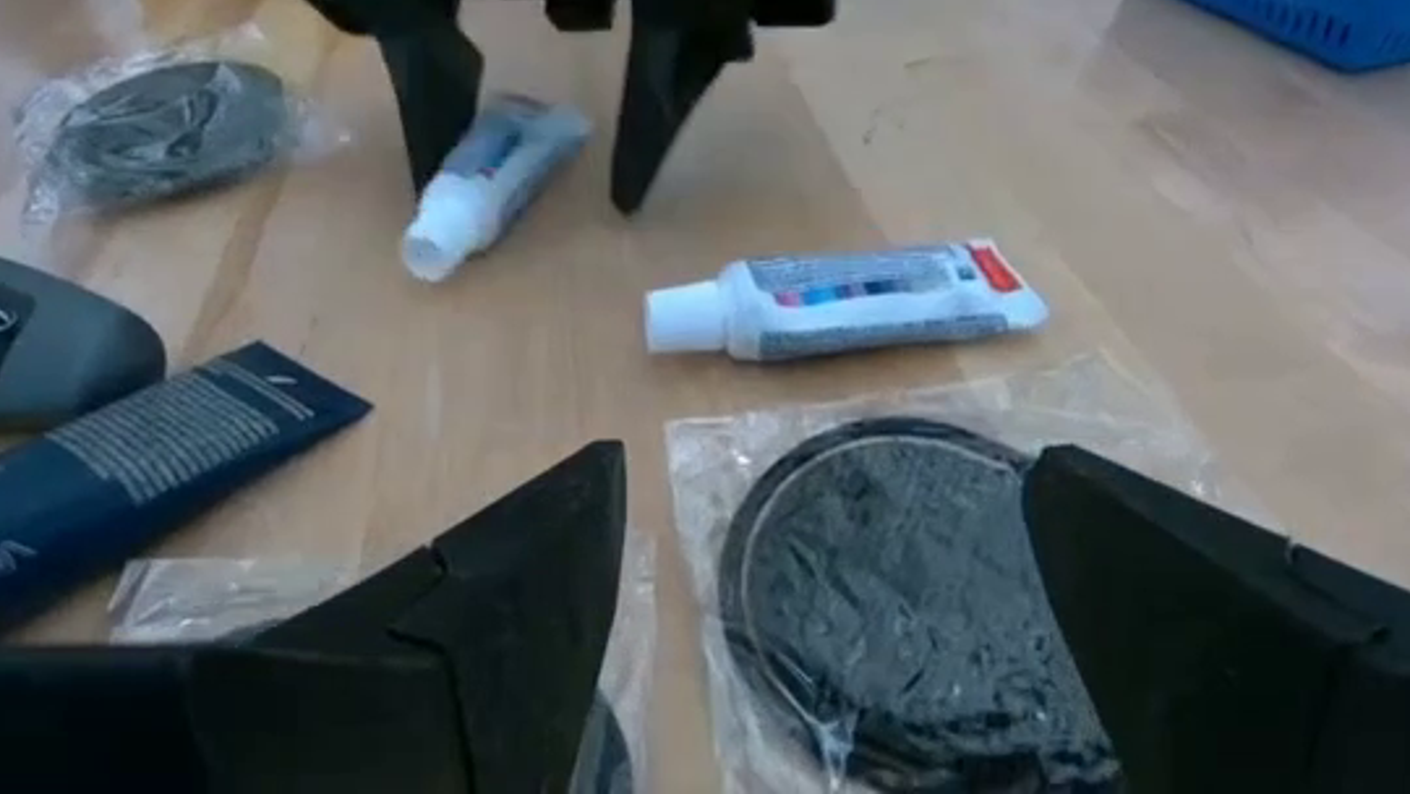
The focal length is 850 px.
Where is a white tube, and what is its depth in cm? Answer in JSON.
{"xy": [486, 173], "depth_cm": 25.2}
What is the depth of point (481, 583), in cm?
6.8
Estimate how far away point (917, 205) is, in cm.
27.1
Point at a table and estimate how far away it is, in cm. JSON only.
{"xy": [1155, 270], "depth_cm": 24.3}
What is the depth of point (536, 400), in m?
0.208
